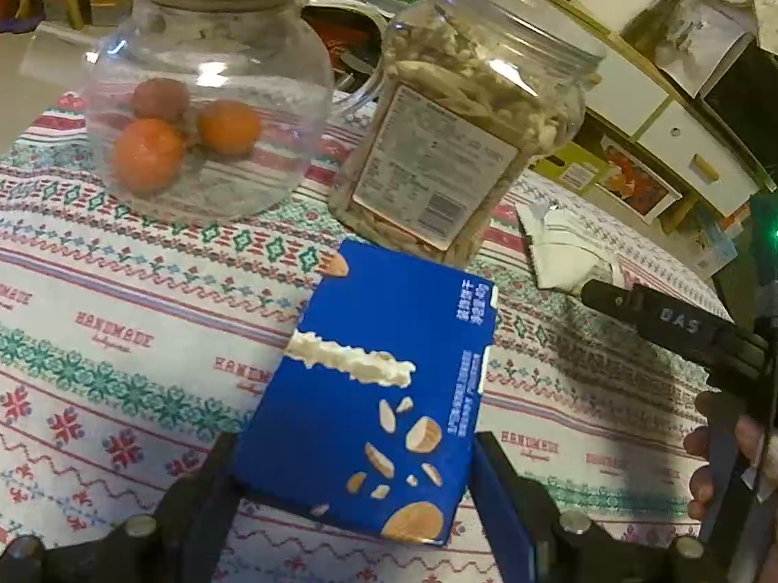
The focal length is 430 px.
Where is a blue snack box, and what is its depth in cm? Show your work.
Pixel: (374, 398)
Edge pixels: (280, 362), (475, 421)
Span in the image = √((475 - 280)² + (421 - 362)²) = 204 px
True span ≈ 5.6 cm
Depth = focal length · true span / span in the image = 430 · 5.6 / 204 = 11.8 cm
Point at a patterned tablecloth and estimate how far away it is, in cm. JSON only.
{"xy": [62, 350], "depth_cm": 15.8}
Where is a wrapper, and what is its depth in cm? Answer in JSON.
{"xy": [564, 246], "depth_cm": 24.9}
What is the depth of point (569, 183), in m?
0.91
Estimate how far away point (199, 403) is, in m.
0.17
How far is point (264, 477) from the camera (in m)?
0.10
